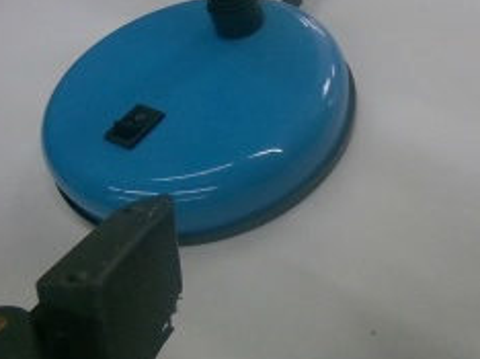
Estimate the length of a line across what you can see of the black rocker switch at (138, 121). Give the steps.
Real size ≈ 2.1 cm
Endpoints: (114, 143), (153, 109)
Apparent size = √((153 - 114)² + (143 - 109)²) = 52 px
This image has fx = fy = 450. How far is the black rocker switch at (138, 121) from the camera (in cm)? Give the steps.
Distance = focal length · real size / apparent size = 450 · 2.1 / 52 = 18.2 cm
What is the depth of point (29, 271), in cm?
17.6
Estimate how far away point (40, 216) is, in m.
0.19
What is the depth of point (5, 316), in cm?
6.7
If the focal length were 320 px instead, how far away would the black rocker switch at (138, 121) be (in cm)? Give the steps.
Distance = focal length · real size / apparent size = 320 · 2.1 / 52 = 12.9 cm
